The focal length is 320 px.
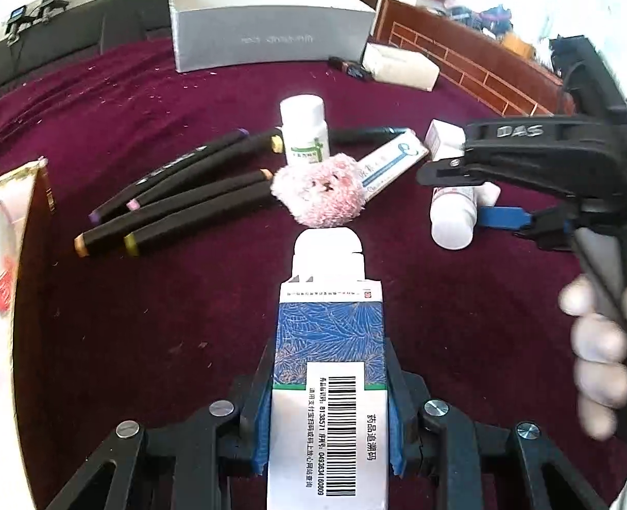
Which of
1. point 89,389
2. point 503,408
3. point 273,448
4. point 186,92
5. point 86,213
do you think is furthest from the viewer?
point 186,92

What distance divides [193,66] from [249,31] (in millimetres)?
89

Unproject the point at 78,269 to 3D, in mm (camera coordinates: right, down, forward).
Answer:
(-153, 8, 163)

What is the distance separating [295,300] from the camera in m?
0.11

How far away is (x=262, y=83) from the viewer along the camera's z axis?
1.139 feet

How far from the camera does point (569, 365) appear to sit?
6.51 inches

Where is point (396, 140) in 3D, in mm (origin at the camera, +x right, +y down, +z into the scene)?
(74, -103, 263)

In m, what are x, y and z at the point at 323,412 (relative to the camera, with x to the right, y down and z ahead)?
(0.003, 0.047, 0.086)

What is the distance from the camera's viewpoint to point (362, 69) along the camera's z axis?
38.9 centimetres

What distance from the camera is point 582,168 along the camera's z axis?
9.4 centimetres

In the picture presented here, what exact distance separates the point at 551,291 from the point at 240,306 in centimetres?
23.9

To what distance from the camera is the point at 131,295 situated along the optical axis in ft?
0.53

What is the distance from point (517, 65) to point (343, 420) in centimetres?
105.4

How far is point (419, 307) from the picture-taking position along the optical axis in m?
0.18

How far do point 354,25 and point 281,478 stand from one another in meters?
0.51

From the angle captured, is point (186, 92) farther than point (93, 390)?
Yes

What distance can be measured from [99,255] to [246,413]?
0.16m

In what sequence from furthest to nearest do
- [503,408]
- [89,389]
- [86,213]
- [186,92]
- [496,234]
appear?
[186,92]
[496,234]
[86,213]
[503,408]
[89,389]

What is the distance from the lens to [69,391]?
119 mm

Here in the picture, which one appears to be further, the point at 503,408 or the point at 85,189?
the point at 85,189

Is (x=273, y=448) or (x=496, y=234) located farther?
(x=496, y=234)

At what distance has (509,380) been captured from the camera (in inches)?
6.15

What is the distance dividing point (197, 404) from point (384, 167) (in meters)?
0.21
